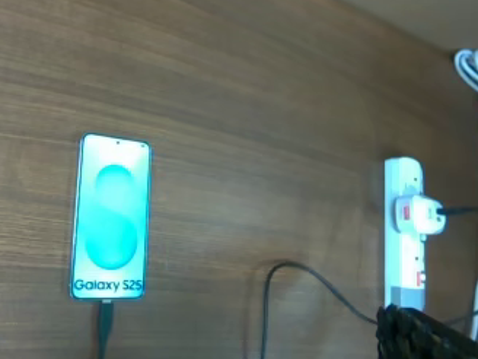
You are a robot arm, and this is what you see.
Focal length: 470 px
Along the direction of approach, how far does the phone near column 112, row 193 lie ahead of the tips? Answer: ~0.305m
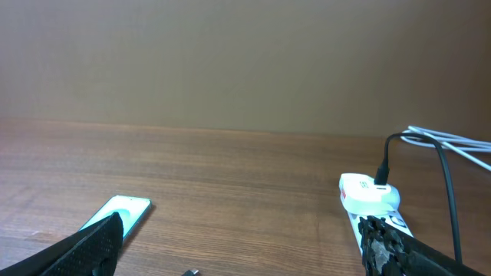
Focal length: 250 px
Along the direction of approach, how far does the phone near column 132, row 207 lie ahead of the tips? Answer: ~0.217m
